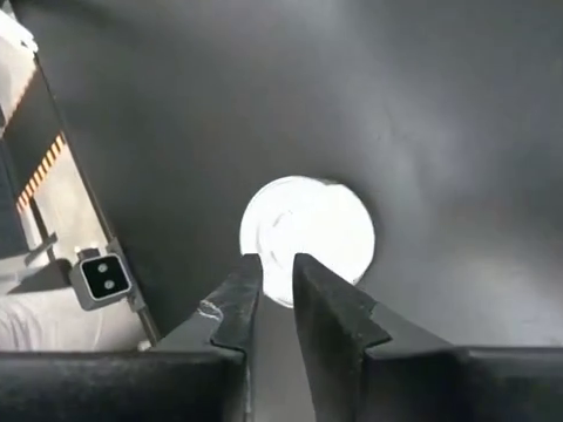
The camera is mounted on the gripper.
[INFO] the silver-lidded tin at pixel column 307, row 238 distance to camera: 10 inches
[INFO] the spot at pixel column 245, row 136 distance to camera: 12 inches
[INFO] the spot at pixel column 93, row 75 distance to camera: 16 inches
[INFO] the spot at pixel column 348, row 59 distance to camera: 10 inches
